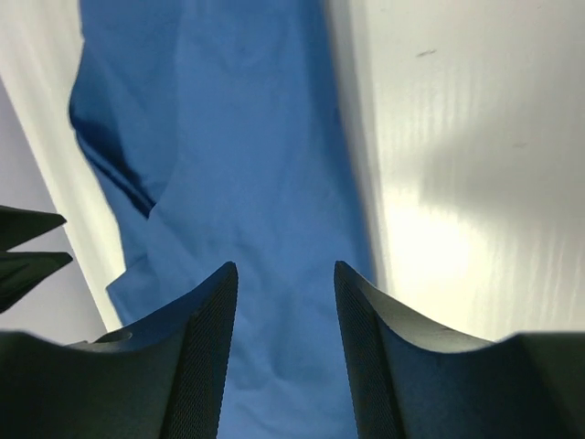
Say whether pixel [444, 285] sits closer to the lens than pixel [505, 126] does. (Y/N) N
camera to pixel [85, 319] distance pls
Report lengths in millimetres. 757 millimeters
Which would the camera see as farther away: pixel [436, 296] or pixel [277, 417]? pixel [277, 417]
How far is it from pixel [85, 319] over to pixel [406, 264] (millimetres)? 790 millimeters
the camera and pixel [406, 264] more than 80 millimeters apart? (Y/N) Y
